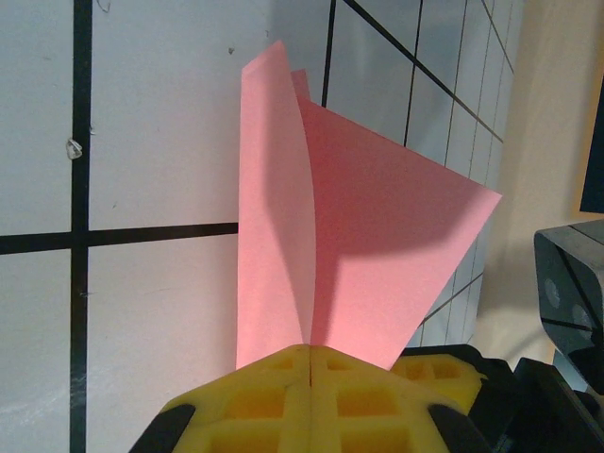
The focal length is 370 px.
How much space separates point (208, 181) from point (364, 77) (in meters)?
0.112

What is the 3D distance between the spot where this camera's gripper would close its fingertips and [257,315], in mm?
38

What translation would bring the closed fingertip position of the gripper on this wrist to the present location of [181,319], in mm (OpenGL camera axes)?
(-39, 6, -23)

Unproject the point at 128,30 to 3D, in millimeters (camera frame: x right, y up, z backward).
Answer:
(-42, 48, -90)

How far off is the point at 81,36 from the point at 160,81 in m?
0.021

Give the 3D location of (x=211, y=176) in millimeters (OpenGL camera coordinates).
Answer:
(-28, 16, -118)

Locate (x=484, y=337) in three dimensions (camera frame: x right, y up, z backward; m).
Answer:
(0.316, -0.186, -0.635)

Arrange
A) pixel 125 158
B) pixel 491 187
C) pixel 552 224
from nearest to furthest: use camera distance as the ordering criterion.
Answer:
pixel 125 158 < pixel 491 187 < pixel 552 224

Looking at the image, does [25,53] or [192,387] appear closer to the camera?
[25,53]

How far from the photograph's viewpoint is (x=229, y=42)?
116 millimetres

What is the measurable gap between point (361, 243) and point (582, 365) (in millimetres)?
87

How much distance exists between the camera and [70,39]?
0.264 feet

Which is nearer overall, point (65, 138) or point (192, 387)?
point (65, 138)

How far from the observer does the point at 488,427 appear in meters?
0.143

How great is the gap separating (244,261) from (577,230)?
0.110 metres

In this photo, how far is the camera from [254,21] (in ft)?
0.402

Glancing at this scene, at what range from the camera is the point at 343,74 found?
0.172m

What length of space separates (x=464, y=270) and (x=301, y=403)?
17.54 inches

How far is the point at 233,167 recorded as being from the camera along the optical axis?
12.5 centimetres

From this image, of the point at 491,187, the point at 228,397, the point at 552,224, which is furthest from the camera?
the point at 552,224

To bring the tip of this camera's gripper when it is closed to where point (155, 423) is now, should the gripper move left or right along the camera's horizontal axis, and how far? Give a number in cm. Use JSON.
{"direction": "left", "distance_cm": 2.5}

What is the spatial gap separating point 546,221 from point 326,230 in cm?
59.1

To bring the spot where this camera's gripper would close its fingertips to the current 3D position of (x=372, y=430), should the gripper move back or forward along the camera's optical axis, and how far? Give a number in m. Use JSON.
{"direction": "back", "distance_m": 0.035}

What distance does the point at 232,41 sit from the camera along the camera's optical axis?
0.382 ft

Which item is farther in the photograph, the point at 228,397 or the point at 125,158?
the point at 125,158

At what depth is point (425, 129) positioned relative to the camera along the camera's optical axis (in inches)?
10.66

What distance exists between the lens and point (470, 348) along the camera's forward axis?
16.1 cm
